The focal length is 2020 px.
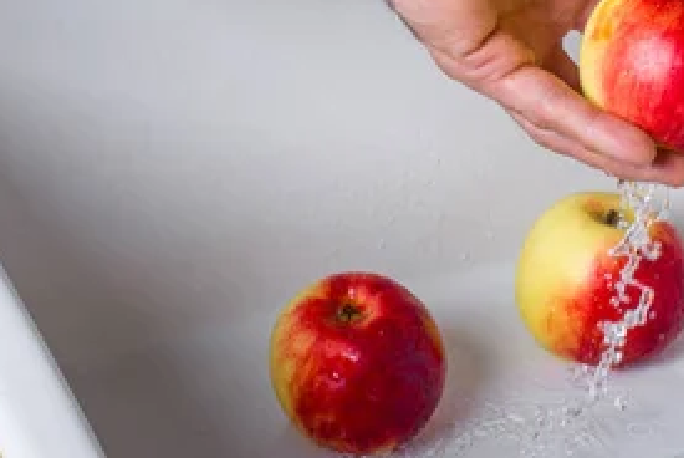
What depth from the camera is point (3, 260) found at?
3.28ft

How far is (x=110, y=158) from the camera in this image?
1024mm

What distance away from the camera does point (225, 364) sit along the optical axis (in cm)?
103

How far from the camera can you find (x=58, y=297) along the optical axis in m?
1.02

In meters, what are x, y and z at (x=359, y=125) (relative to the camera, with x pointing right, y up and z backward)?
(0.01, 0.05, -1.07)

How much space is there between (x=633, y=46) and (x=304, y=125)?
248 mm

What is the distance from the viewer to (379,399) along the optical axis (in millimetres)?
933

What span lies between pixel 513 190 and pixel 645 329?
0.14 m

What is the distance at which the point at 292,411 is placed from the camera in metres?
0.96

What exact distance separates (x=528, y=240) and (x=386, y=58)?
13cm

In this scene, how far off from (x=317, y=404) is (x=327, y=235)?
0.50 feet

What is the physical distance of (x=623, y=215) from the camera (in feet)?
3.27

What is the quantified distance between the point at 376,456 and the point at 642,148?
0.20 m

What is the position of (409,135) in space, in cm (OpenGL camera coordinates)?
(4, 5, -107)

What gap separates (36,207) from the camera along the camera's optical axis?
1011 millimetres

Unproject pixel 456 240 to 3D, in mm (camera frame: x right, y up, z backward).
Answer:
(61, -6, -1085)

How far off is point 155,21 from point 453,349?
224mm

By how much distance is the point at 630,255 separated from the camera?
38.0 inches
